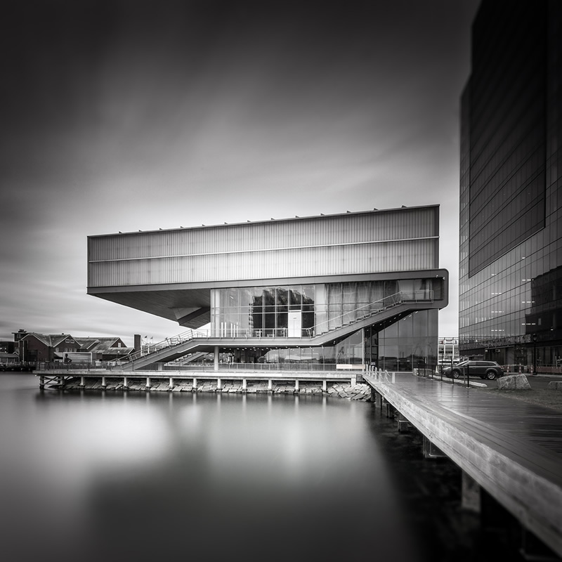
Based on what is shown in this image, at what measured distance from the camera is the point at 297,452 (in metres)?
19.1

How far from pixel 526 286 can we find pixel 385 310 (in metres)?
24.3

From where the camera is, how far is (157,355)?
4641cm

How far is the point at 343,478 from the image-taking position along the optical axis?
15328 mm

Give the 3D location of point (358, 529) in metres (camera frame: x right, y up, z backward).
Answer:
(1.85, -5.91, -11.08)

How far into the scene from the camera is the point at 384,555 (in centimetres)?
982

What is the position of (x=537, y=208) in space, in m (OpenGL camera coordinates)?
(30.07, 8.45, -54.62)

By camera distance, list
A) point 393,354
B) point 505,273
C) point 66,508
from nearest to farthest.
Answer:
1. point 66,508
2. point 393,354
3. point 505,273

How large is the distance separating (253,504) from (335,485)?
308cm

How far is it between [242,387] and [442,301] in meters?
19.9

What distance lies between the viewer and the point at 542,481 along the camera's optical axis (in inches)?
241

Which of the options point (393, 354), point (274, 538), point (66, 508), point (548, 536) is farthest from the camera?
point (393, 354)

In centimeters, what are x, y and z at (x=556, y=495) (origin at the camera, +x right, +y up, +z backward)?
(339, -265, -574)

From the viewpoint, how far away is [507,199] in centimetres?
6397

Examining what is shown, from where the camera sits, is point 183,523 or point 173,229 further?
point 173,229

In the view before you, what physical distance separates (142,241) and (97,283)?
727cm

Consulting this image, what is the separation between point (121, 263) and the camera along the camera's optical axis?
51.9 metres

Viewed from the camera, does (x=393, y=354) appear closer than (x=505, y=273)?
Yes

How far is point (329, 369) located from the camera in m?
40.5

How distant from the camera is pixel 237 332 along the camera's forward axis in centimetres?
4750

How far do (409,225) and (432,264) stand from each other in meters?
4.25

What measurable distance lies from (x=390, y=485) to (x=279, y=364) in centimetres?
2885

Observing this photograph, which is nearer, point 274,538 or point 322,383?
point 274,538
